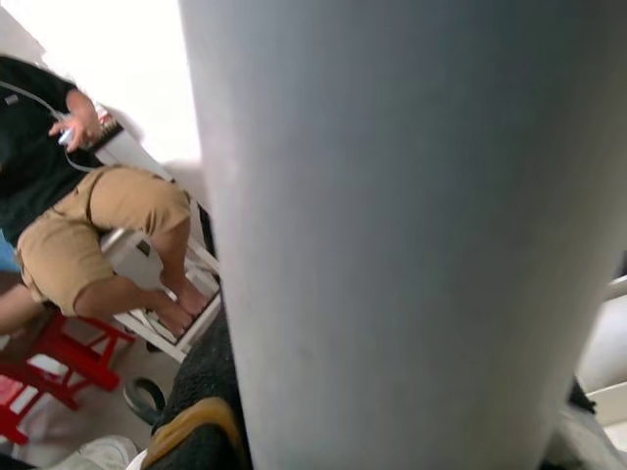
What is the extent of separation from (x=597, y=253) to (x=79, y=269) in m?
1.078

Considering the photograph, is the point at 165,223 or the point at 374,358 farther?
the point at 165,223

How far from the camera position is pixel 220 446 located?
0.198ft

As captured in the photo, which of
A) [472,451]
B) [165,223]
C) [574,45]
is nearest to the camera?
[574,45]

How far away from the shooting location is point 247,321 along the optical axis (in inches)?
2.47

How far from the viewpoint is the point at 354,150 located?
4.7cm

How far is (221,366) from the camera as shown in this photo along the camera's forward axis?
7.0 cm

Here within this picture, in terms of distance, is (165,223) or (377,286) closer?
(377,286)

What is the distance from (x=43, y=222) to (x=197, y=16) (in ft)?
3.639

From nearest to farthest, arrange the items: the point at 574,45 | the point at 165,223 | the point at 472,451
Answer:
the point at 574,45, the point at 472,451, the point at 165,223

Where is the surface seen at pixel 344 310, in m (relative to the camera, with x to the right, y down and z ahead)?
(0.004, 0.011, 0.053)

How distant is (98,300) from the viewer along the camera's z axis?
0.955 meters

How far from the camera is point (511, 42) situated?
42mm

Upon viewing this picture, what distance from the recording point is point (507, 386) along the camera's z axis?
5.8cm

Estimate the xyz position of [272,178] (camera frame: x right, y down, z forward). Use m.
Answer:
(-0.005, -0.007, 0.052)

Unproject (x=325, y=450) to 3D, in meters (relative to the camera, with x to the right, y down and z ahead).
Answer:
(0.002, 0.035, 0.063)

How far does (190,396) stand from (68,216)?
107.8cm

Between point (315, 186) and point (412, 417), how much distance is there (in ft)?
0.122

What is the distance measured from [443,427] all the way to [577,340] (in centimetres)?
2.4

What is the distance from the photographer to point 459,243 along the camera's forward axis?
0.049m

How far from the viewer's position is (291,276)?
0.178ft

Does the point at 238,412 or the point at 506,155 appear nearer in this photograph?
the point at 506,155

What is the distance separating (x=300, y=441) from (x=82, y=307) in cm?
105.7
